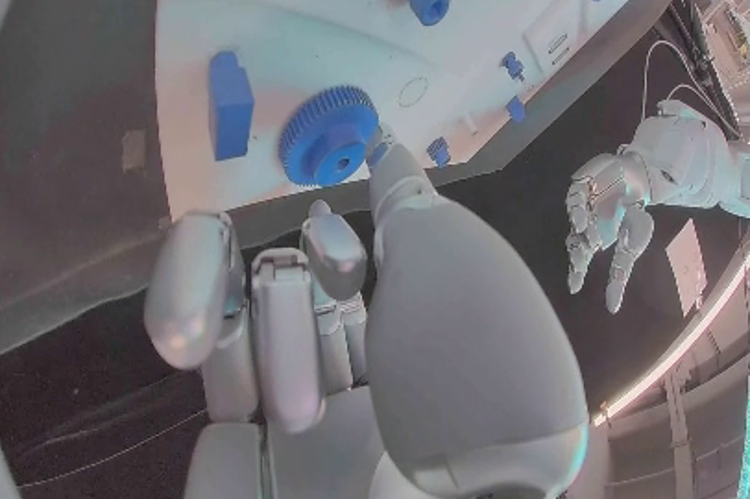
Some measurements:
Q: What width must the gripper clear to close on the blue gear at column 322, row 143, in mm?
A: 57 mm.
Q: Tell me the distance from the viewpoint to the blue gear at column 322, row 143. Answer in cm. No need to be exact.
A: 12 cm.
